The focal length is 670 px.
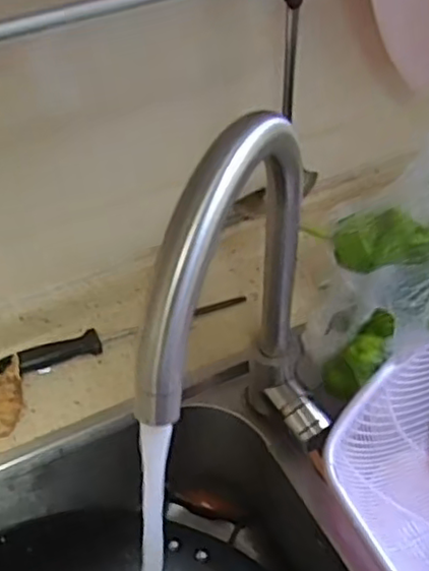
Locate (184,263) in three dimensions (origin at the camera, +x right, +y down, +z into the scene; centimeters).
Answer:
(-1.2, -0.8, 30.0)

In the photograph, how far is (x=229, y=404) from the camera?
624 millimetres

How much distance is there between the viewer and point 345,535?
0.535 m

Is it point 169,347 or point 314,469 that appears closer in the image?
point 169,347

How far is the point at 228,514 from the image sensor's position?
680 mm

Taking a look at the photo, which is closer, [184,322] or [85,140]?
[184,322]

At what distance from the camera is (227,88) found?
593 mm

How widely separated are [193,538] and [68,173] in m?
0.370

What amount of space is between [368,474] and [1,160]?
0.416 metres

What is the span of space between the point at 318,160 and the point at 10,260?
0.321 m

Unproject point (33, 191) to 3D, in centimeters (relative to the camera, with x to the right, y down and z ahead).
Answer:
(-15.0, -7.4, 59.5)

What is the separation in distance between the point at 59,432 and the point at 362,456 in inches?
10.99

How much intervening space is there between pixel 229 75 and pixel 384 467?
37.8 cm

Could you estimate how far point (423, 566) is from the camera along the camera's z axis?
0.555 metres

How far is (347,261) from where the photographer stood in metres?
0.469

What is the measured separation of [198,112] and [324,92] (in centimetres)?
14.3

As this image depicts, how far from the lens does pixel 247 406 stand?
615mm

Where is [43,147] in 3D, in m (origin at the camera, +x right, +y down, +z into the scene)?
(-0.136, -0.106, 0.577)

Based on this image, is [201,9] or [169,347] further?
[201,9]

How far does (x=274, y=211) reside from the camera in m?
0.445

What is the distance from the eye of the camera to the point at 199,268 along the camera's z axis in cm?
30.1
